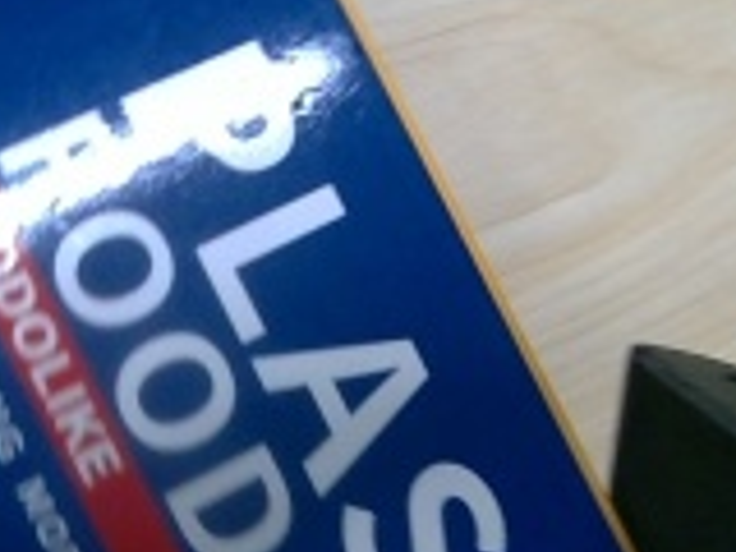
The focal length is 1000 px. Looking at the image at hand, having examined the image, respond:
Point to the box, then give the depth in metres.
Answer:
(223, 255), 0.083 metres

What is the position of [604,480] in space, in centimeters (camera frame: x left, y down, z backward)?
(-3.3, 3.0, -15.3)

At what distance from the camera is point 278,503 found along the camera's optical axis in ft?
0.268

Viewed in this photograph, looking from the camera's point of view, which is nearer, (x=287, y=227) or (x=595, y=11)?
(x=287, y=227)

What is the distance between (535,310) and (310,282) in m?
0.075

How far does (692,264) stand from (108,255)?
10.9 centimetres

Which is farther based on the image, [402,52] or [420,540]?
[402,52]

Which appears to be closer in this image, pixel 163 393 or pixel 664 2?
pixel 163 393

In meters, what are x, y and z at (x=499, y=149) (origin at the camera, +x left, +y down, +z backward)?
(-0.018, -0.018, -0.156)

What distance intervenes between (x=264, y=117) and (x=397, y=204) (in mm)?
14

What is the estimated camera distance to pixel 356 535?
3.28 inches

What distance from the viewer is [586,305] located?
15.7 centimetres

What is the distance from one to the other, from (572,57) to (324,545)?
0.103 m

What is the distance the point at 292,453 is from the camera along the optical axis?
83 millimetres

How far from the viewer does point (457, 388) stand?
0.088 meters

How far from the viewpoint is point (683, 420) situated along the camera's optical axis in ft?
0.303

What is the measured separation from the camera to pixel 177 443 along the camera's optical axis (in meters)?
0.080

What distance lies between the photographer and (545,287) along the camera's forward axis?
155 millimetres
